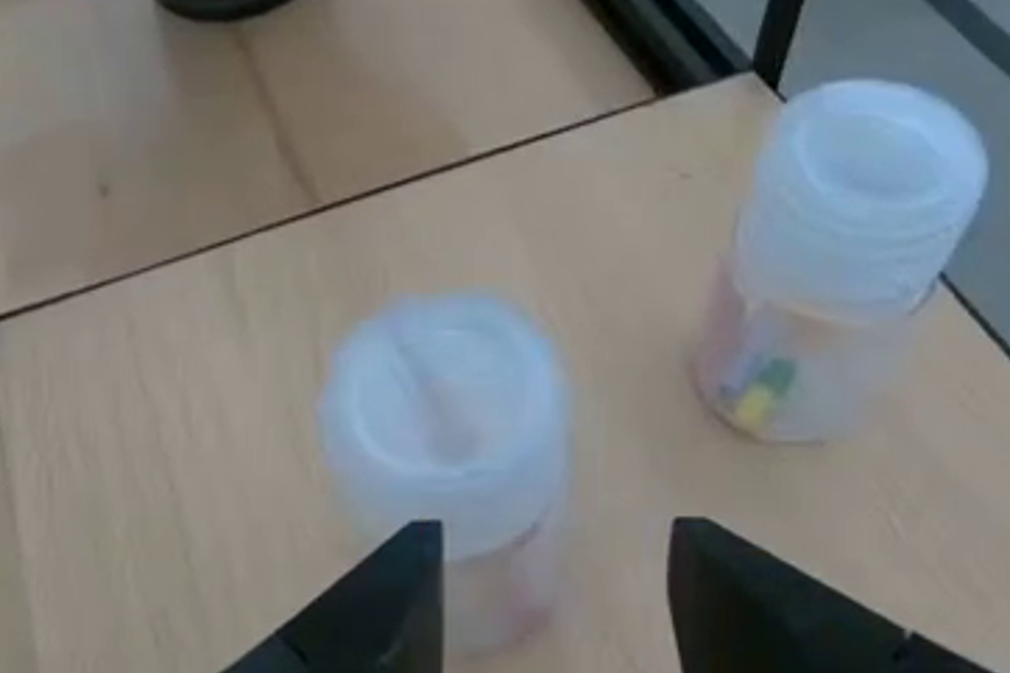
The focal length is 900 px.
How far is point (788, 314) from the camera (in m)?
0.146
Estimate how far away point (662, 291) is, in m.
0.190
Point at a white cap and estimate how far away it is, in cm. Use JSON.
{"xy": [447, 389], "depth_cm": 12.0}
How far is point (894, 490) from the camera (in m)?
0.164
